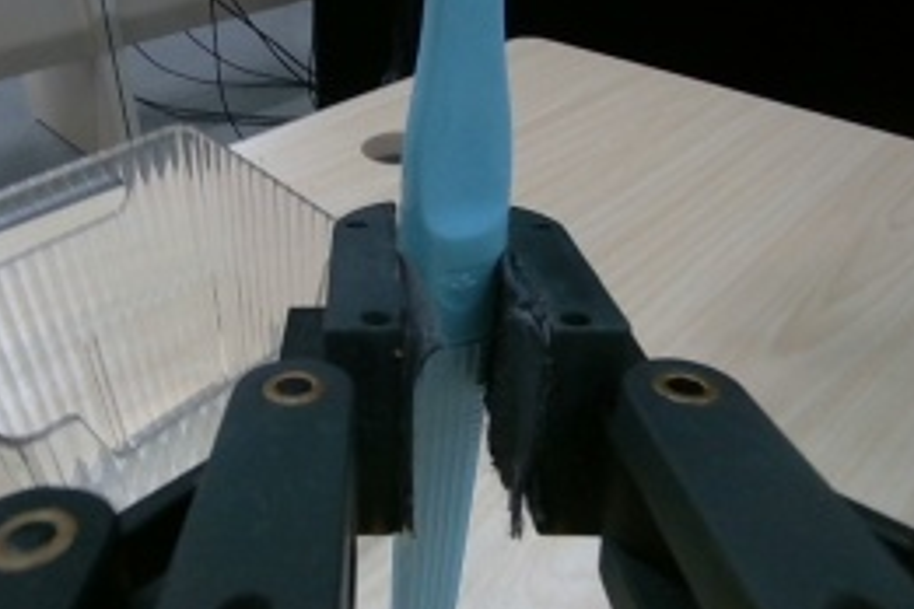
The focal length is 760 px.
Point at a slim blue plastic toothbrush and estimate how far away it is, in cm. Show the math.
Pixel: (457, 152)
Opposite edges: (400, 212), (505, 214)
Span in the image = √((505 − 400)² + (214 − 212)²) = 105 px
True span ≈ 1.2 cm
Distance = focal length × true span ÷ span in the image = 760 × 1.2 ÷ 105 = 8.7 cm
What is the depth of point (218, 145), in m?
0.258
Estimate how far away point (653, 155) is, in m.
0.490
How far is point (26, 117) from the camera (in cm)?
233.0
